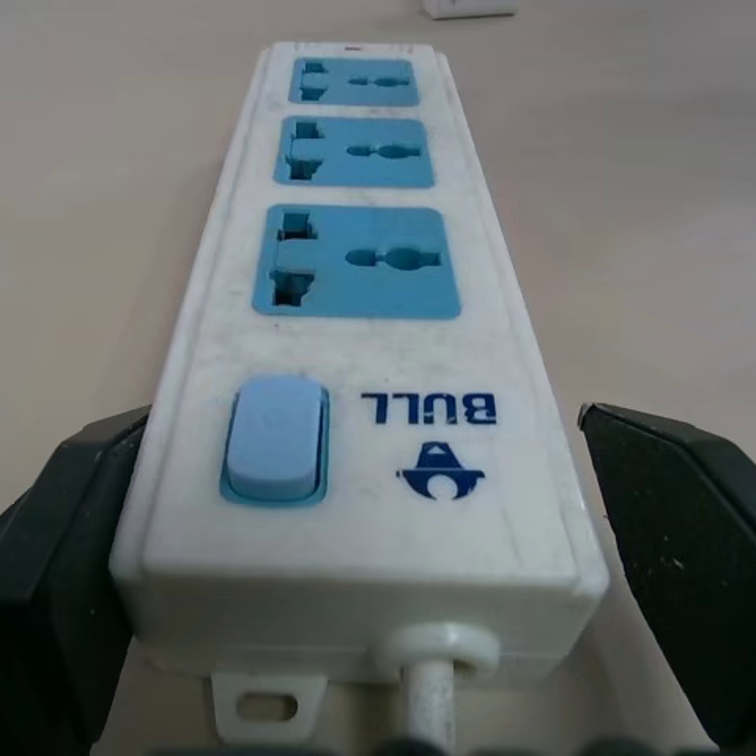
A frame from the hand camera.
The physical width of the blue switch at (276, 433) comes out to 1.1 cm.
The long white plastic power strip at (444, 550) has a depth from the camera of 6.8 cm.
